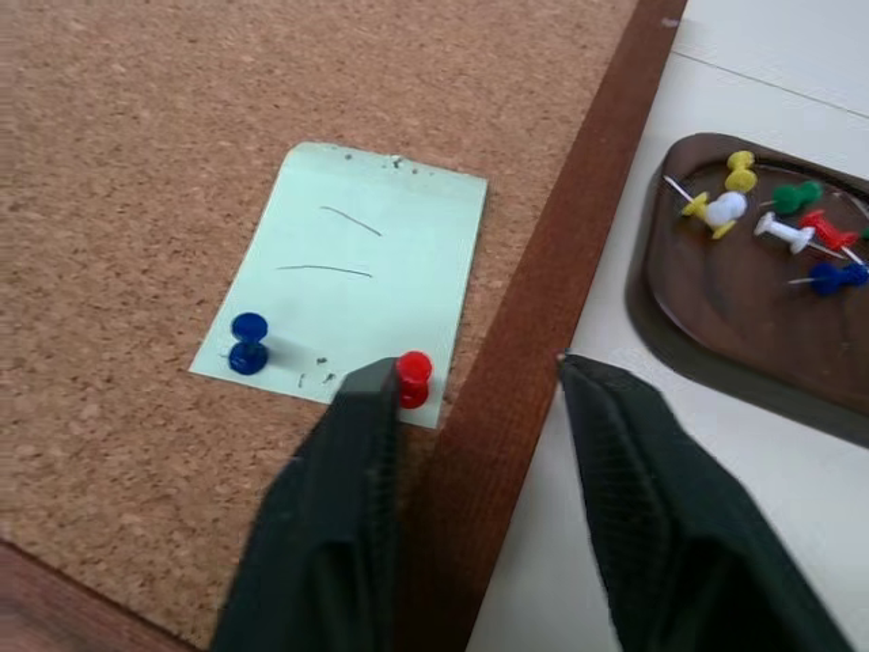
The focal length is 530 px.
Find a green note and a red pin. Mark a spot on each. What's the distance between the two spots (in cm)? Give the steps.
Green note: at (357, 280), depth ≈ 11.9 cm
Red pin: at (414, 374), depth ≈ 9.8 cm
Gap across the image ≈ 2.3 cm
Depth gap = 11.9 − 9.8 = 2.1 cm
Straight-line distance = √(gap across the image² + depth gap²) = √(2.3² + 2.1²) = 3.1 cm
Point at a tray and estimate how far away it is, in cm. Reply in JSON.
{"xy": [762, 291], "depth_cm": 13.6}
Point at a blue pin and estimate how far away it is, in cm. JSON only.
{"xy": [249, 342], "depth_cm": 9.9}
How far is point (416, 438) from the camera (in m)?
0.102
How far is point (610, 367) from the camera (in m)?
0.090
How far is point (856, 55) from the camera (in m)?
0.231
